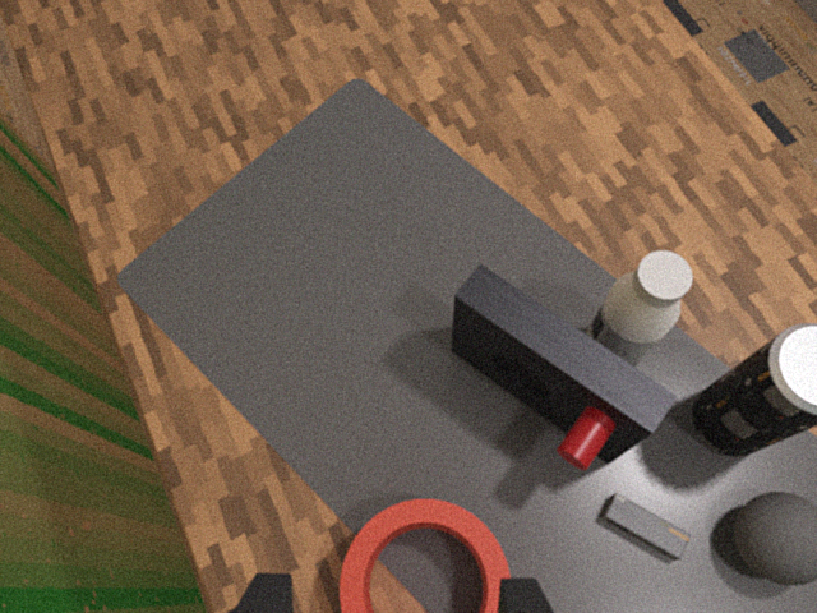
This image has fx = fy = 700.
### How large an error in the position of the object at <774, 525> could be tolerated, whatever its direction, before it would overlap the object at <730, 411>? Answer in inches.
Approximately 1 inch

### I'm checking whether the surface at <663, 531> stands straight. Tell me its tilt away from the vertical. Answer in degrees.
Approximately 90°

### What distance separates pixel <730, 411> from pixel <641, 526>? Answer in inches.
Approximately 4 inches

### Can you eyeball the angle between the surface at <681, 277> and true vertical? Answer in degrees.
Approximately 90°

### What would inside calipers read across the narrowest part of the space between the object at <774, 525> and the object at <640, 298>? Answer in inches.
Approximately 4 inches

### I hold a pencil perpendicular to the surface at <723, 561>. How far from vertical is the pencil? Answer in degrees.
Approximately 0°

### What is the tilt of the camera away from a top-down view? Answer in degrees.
Approximately 22°

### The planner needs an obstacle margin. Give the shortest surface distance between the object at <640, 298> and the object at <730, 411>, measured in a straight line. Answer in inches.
Approximately 2 inches

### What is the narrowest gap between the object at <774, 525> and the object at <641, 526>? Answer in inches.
Approximately 1 inch

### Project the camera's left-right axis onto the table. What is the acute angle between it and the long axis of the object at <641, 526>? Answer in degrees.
Approximately 31°

